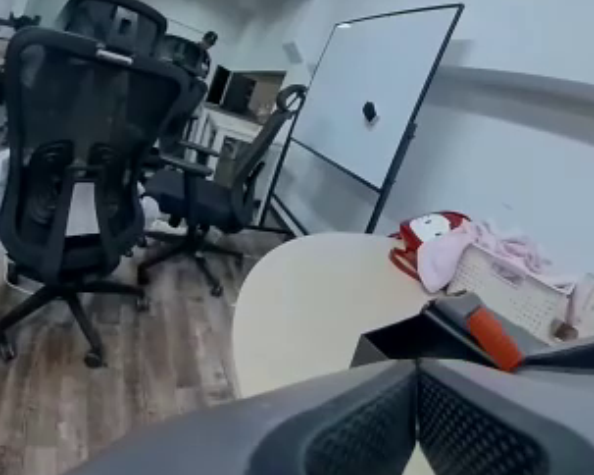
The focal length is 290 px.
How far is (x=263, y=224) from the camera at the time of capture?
8.058 feet

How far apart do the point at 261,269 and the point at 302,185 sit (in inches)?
76.30

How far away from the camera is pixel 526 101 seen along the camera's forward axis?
838 mm

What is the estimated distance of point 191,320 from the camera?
1418 millimetres

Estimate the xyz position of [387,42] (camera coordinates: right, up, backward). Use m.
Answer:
(0.393, 0.995, -1.270)

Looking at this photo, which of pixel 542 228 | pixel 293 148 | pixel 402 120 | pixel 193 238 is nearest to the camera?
pixel 542 228

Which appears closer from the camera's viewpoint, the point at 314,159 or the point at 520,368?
the point at 520,368

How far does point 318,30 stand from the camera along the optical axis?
243.5 cm

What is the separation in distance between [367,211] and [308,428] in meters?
1.63

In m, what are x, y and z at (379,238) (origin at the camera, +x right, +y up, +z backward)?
(0.241, -0.005, -0.864)

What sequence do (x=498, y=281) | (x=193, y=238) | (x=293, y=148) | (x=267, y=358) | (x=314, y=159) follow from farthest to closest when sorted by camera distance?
(x=293, y=148) > (x=314, y=159) > (x=193, y=238) > (x=498, y=281) > (x=267, y=358)

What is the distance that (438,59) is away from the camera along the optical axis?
3.184 feet

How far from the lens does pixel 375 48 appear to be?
135.0 cm

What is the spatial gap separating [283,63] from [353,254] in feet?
9.74

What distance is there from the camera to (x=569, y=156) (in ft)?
2.27

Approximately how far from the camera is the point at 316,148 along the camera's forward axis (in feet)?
5.68

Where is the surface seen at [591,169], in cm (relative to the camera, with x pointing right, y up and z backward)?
(93.4, 21.3, -62.4)

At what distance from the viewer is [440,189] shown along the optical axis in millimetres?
1219

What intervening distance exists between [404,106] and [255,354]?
1123 millimetres

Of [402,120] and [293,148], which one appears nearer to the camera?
[402,120]

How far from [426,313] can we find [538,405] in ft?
1.13

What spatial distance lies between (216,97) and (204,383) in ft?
11.76

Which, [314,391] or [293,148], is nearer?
[314,391]
